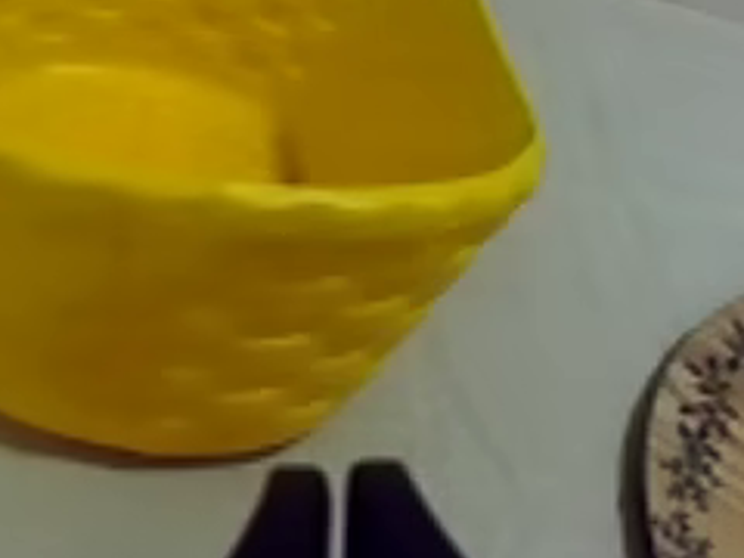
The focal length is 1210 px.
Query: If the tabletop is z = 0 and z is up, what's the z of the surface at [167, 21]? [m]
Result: 0.028
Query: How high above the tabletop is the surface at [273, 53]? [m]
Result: 0.026
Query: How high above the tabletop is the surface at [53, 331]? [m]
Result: 0.057
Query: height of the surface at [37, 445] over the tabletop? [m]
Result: 0.000
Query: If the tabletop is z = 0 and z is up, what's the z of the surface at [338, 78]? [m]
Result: 0.036
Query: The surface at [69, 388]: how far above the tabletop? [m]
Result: 0.034
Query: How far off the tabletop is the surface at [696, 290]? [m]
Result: 0.000
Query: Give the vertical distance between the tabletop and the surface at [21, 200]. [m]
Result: 0.101
